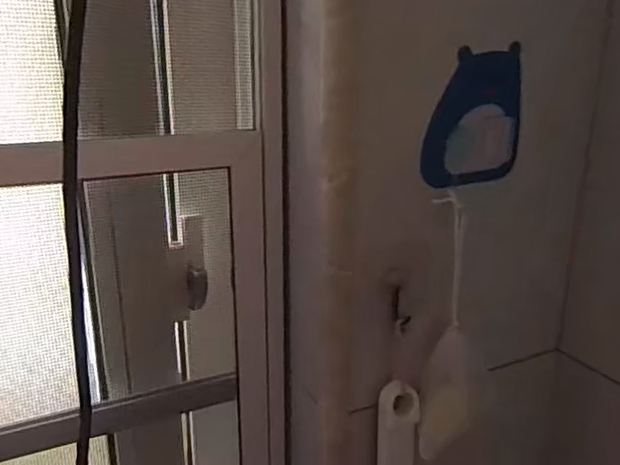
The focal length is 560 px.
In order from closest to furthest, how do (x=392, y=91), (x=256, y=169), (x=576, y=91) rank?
1. (x=392, y=91)
2. (x=256, y=169)
3. (x=576, y=91)

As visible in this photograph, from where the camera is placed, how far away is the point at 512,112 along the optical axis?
0.413 meters

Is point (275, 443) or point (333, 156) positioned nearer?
point (333, 156)

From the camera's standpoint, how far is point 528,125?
504 millimetres

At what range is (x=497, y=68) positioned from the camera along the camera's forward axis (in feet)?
1.310

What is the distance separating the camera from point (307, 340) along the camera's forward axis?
443 millimetres

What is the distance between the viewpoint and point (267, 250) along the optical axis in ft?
1.441

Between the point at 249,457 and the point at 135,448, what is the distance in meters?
0.096

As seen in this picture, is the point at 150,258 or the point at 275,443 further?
the point at 275,443

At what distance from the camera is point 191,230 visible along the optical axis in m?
0.470

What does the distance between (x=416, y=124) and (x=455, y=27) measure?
67 mm

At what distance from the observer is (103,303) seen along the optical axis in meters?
0.431

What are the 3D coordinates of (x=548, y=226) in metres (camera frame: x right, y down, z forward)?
(0.216, -0.005, 0.511)

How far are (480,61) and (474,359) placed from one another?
305 mm

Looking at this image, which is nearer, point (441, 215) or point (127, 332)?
point (441, 215)

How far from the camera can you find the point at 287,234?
44.1 cm

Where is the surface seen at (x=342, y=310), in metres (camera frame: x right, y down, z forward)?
(0.023, 0.055, 0.398)

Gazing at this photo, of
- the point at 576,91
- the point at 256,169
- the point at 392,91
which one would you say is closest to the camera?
the point at 392,91

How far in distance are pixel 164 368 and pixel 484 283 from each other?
31.5cm

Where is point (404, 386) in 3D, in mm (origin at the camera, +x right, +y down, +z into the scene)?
(70, 115, 421)

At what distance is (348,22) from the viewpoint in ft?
1.119

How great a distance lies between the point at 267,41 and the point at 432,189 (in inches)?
6.18

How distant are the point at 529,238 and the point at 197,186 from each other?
1.009ft
